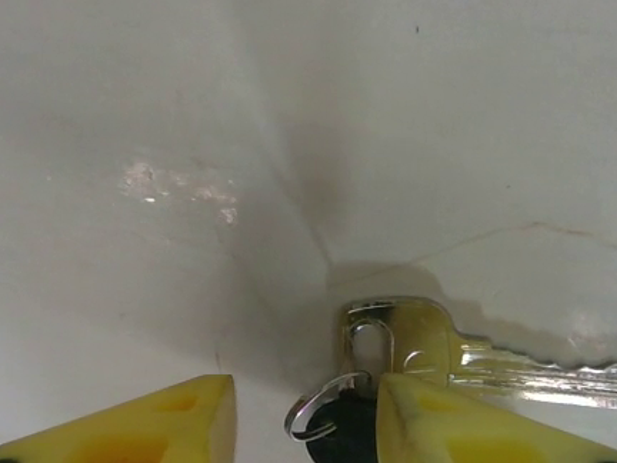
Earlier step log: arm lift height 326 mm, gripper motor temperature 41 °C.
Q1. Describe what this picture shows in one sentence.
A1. Two yellow gripper fingers are near a shiny key with a ring and a dark piece attached, lying on a scuffed pale surface.

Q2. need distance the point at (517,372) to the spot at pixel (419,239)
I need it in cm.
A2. 3.0

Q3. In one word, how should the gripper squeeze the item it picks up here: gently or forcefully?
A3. Gently

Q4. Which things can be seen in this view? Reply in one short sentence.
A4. A metal key, a metal ring, a dark rounded object and two yellow gripper fingers are on or above a pale surface.

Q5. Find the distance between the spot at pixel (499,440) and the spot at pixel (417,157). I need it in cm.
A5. 4.2

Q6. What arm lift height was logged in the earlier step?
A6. 326 mm

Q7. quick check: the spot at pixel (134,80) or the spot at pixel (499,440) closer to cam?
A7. spot at pixel (499,440)

